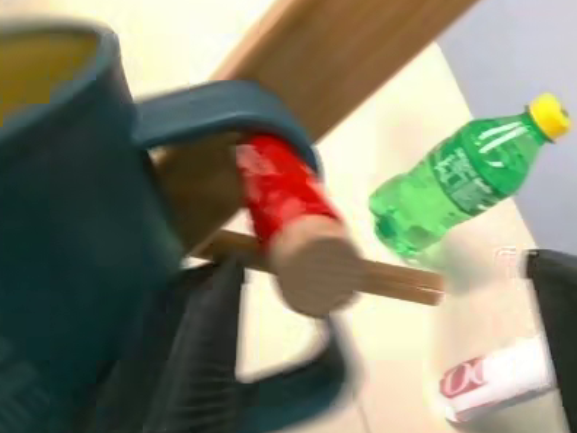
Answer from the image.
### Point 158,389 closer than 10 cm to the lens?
Yes

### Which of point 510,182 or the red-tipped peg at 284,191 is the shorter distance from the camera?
red-tipped peg at 284,191

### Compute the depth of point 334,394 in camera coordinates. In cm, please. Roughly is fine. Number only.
11

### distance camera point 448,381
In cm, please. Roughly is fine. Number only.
38

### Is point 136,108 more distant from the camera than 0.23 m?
No

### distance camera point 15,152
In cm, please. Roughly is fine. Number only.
6

